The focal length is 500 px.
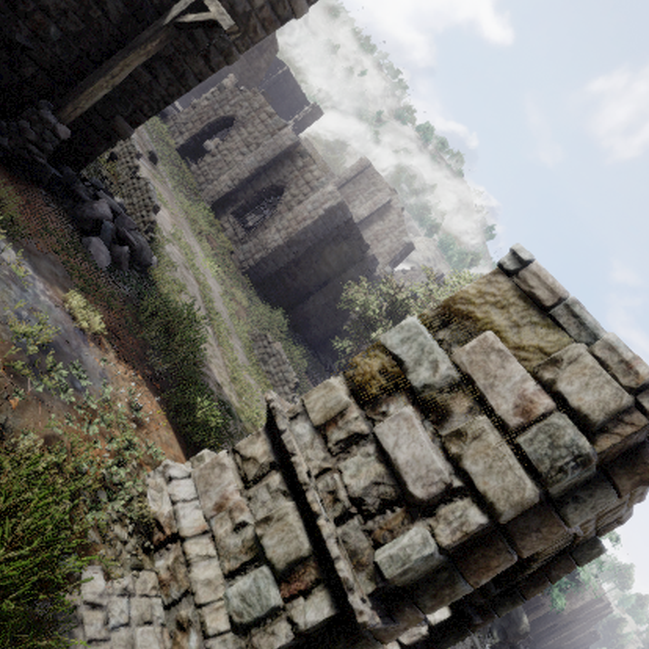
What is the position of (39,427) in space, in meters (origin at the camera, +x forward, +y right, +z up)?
(5.75, -3.27, -1.19)

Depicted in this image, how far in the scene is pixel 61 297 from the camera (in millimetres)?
7694

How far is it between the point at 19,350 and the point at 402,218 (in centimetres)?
4237

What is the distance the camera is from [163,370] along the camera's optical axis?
374 inches

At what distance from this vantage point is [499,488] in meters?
5.16

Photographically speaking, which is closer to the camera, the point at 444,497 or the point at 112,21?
the point at 444,497

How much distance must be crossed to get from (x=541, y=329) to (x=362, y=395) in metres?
2.27

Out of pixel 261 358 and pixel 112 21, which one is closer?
pixel 112 21

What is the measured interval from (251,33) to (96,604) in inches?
428

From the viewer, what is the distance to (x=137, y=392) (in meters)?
8.14

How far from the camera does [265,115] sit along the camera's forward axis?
2765 cm

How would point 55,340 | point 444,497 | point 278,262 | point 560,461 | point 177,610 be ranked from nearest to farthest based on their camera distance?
point 560,461, point 444,497, point 177,610, point 55,340, point 278,262

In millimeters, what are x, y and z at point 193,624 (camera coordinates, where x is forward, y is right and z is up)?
(5731, -1512, -3473)

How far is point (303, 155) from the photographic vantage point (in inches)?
999

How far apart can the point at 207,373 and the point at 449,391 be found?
6.77 metres

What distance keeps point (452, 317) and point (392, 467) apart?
2016 millimetres

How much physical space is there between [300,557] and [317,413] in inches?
68.1

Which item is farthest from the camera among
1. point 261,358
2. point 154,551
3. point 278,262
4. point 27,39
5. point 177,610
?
point 278,262

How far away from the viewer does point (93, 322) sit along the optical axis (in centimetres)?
805

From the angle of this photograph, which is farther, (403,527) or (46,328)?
(46,328)

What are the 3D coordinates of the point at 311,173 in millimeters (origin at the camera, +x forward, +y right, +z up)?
(24743, -649, 7397)

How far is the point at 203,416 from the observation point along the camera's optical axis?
8.98 meters

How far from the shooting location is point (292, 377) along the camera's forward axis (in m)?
15.5
